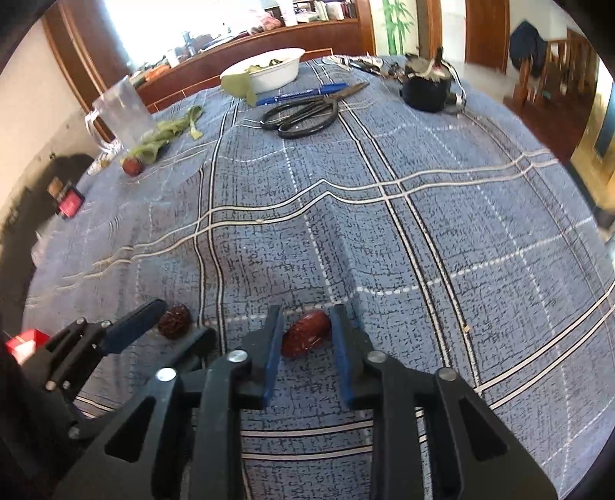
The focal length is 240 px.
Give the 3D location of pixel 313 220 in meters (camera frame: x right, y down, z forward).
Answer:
(0.006, -0.023, 0.161)

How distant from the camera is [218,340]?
0.131 m

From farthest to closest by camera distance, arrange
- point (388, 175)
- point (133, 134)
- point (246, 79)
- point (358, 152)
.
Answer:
point (133, 134) > point (246, 79) > point (358, 152) > point (388, 175)

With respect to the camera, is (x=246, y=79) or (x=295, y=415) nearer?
(x=295, y=415)

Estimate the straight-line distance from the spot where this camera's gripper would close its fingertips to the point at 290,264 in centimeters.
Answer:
3.7

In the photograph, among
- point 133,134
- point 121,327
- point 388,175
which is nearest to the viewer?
point 121,327

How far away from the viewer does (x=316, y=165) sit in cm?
18.9

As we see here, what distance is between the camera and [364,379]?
7.0cm

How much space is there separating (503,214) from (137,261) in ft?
1.033

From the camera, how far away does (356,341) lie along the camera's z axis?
8.9 cm

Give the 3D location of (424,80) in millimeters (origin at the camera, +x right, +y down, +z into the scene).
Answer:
(130, -188, 180)

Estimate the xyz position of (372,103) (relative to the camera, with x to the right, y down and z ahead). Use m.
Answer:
(0.082, -0.184, 0.239)

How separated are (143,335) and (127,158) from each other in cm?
29.4

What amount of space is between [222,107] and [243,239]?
0.995ft

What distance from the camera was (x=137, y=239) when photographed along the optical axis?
0.195m

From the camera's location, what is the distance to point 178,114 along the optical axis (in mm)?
362

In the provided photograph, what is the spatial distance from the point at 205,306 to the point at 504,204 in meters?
0.241

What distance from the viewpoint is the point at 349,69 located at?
320 millimetres

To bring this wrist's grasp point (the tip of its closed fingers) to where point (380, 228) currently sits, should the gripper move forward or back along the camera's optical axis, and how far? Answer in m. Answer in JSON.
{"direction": "forward", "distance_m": 0.021}

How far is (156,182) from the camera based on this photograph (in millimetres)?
244

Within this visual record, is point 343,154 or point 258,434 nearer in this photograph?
point 258,434

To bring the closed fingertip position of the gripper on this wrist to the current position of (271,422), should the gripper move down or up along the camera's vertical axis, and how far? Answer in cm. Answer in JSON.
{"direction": "down", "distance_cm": 5.3}

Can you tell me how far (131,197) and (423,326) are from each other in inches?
13.37

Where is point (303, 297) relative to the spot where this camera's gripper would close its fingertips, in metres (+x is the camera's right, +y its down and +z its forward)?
(-0.002, -0.011, 0.006)

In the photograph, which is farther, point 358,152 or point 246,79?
point 246,79

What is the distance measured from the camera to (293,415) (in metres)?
0.102
